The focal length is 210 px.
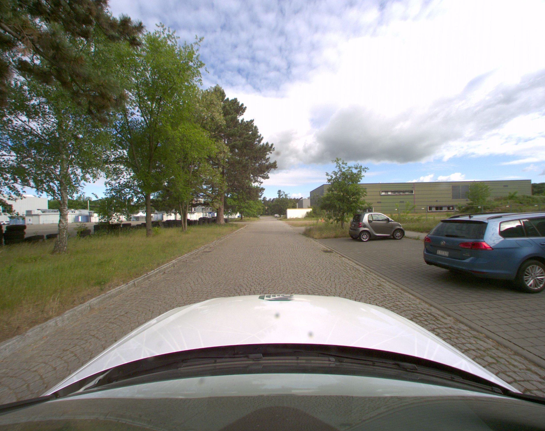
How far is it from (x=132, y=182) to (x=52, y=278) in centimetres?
1082

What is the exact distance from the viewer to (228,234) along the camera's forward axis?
16.8m

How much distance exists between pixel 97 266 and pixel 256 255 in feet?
15.2

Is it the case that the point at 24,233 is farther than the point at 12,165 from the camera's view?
Yes

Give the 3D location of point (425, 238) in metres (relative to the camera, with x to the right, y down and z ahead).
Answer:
(3.87, 0.58, 5.39)

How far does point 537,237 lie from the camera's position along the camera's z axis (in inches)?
162

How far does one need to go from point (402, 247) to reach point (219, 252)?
7.81 meters

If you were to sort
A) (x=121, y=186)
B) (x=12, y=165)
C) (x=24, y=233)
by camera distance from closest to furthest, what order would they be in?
(x=12, y=165) < (x=24, y=233) < (x=121, y=186)

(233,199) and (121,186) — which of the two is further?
(233,199)

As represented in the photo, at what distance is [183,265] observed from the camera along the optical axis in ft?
23.5

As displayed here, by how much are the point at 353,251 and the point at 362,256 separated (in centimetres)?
100

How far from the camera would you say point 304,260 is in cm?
713

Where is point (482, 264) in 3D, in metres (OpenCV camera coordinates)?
(4.04, 0.93, 4.11)

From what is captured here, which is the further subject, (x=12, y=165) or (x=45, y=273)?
(x=12, y=165)

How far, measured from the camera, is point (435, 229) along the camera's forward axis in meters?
5.15

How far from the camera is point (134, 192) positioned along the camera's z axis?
12249 millimetres

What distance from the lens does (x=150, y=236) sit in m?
12.6

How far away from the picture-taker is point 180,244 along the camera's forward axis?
9.61 meters

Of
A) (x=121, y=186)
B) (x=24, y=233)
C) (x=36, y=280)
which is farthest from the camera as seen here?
(x=121, y=186)

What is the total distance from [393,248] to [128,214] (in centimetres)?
1614

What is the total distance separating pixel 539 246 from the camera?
4035 mm

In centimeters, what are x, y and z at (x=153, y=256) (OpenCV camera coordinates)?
(-396, 134, 715)

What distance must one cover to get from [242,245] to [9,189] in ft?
30.0
